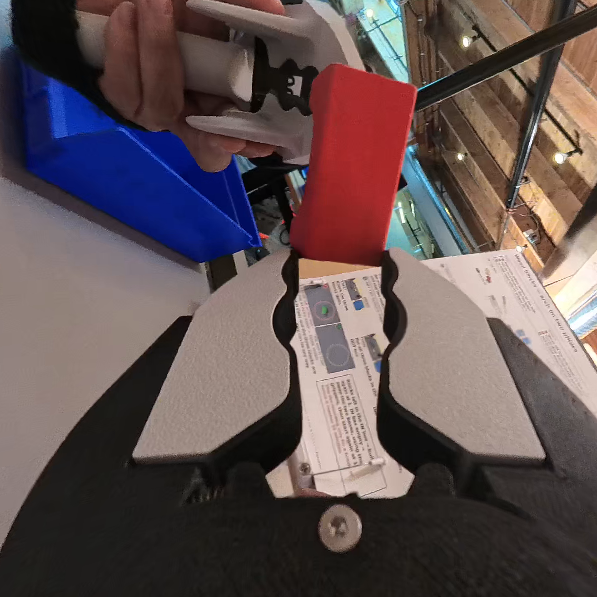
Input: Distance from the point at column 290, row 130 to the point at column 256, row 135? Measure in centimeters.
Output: approx 1.8 cm
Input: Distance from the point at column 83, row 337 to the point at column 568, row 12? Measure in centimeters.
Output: approx 392.7 cm
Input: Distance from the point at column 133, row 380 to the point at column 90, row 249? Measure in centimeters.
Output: approx 35.8 cm
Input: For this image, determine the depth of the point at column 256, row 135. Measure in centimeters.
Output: Around 15.8 cm.
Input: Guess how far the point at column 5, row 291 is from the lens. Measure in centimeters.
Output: Maybe 29.4 cm.
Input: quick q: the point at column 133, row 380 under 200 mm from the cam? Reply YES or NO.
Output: YES
